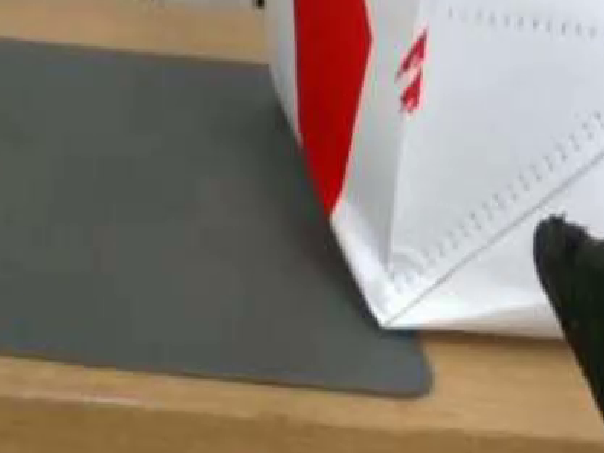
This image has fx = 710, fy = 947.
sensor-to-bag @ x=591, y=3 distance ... 26.7cm
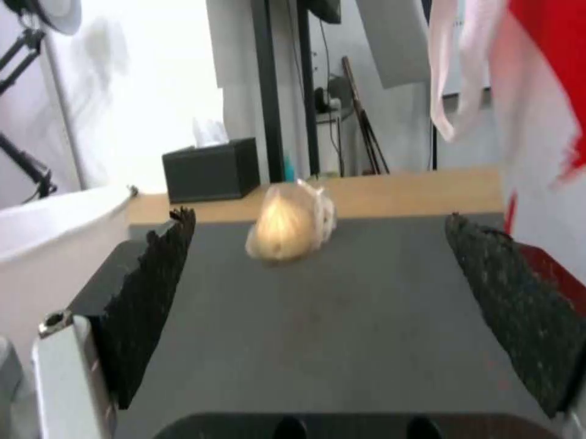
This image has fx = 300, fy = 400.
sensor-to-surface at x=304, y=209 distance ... 40.0cm
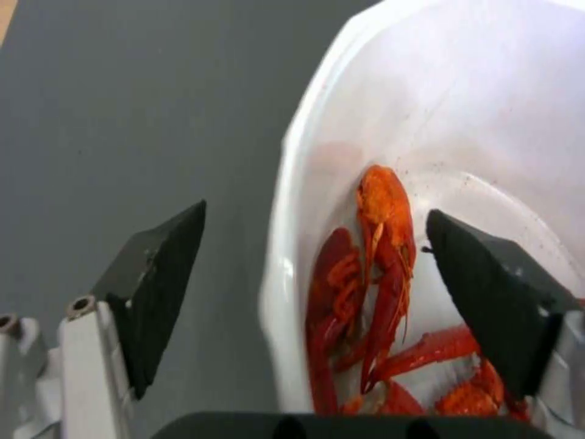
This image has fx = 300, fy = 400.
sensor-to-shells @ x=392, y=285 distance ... 13.6cm
